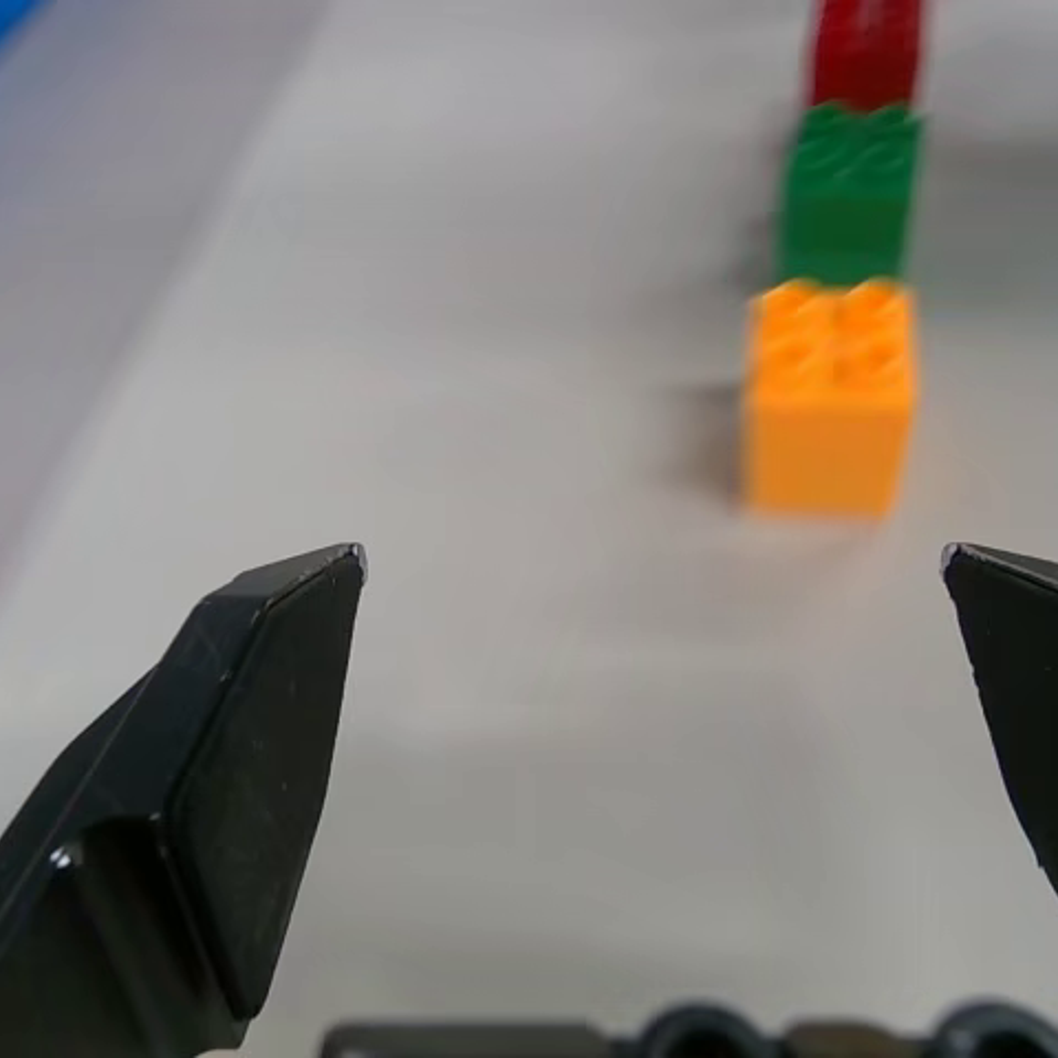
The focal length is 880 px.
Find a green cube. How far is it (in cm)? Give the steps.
Pixel: (854, 164)
Edges: (786, 187), (908, 200)
Size in the image = sqrt((908 - 786)^2 + (200 - 187)^2) = 123 px
Physical size ≈ 2.7 cm
Depth = focal length * physical size / size in the image = 880 * 2.7 / 123 = 19.3 cm
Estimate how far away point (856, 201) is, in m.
0.194
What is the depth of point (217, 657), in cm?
6.9
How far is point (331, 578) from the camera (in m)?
0.091
